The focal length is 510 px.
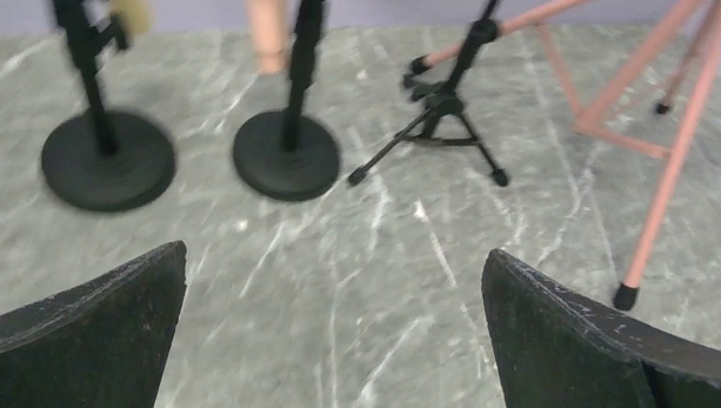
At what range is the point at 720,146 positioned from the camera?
701 millimetres

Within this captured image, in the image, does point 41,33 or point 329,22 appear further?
point 329,22

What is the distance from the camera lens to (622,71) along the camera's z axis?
0.52m

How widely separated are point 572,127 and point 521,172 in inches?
4.88

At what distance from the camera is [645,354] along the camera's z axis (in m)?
0.07

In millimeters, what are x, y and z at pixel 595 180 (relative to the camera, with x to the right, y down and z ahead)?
(279, -28, 604)

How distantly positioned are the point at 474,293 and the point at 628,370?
16.53 inches

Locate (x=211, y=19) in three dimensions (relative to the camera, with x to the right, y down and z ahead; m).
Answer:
(-0.176, -0.217, 0.589)

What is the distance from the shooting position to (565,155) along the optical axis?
61.6 cm

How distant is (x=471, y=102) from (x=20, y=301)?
508mm

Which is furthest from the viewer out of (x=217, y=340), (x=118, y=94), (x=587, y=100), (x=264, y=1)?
(x=587, y=100)

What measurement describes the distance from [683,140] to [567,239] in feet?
0.49

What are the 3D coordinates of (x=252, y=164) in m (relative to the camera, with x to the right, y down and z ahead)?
(-0.103, -0.038, 0.482)

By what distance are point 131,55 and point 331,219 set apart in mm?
288

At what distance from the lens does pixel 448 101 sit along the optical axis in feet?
1.62

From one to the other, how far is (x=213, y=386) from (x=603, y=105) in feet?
1.57

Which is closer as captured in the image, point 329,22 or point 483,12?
point 483,12

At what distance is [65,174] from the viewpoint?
1.406 ft

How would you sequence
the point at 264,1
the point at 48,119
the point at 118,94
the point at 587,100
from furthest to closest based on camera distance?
1. the point at 587,100
2. the point at 118,94
3. the point at 48,119
4. the point at 264,1

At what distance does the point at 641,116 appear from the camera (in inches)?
27.44

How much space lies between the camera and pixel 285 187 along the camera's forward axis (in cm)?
48.0

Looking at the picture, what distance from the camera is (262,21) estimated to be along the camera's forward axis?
0.39 m

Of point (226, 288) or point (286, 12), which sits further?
point (226, 288)
